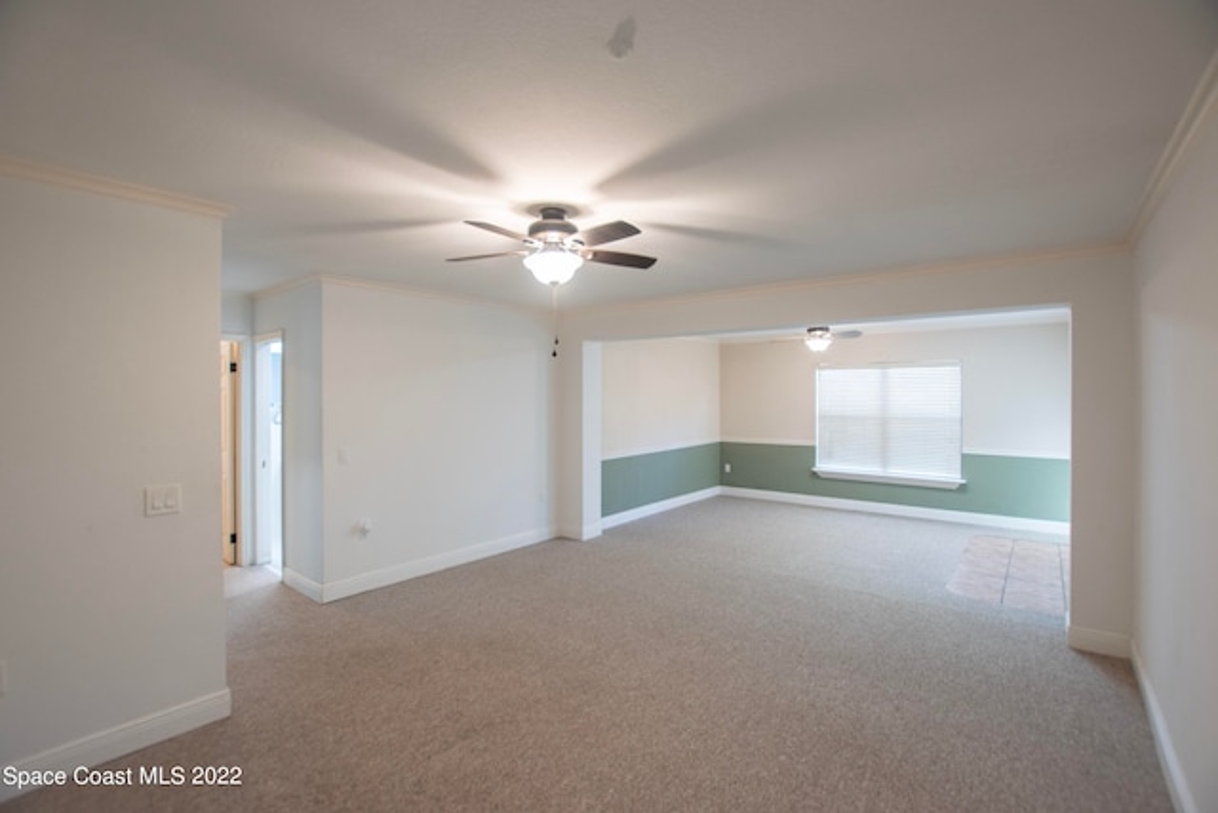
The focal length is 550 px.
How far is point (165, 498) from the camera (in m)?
2.52
